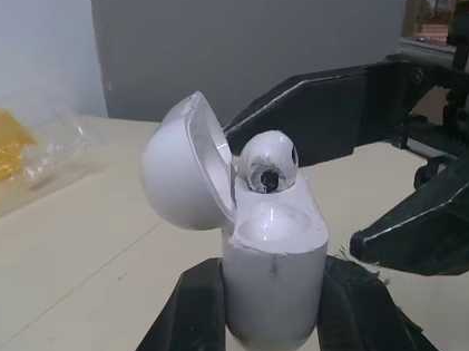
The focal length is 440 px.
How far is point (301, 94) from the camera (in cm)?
11.3
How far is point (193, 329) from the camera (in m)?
0.069
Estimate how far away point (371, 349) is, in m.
0.064
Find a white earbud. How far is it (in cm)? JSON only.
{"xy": [265, 163], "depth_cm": 8.4}
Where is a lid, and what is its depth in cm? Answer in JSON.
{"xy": [183, 161], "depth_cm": 7.7}
